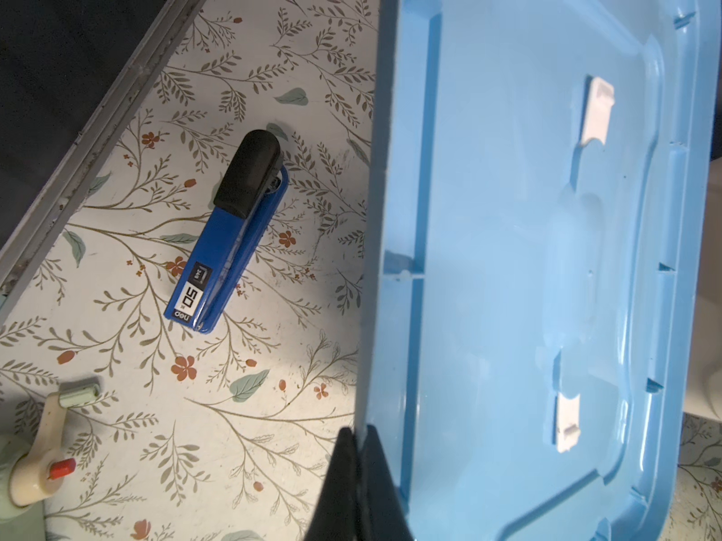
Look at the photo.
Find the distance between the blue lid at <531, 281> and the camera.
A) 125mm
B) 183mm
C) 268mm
A
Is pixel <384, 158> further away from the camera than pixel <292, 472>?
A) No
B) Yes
A
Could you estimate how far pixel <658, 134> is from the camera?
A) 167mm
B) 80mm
A
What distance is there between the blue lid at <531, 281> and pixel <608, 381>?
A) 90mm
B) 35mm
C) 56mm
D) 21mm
A
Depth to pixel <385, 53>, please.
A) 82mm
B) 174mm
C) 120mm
A
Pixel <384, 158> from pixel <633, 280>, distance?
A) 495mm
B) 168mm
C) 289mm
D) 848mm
B
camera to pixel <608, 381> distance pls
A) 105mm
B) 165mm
B
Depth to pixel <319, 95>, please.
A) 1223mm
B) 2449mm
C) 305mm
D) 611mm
C
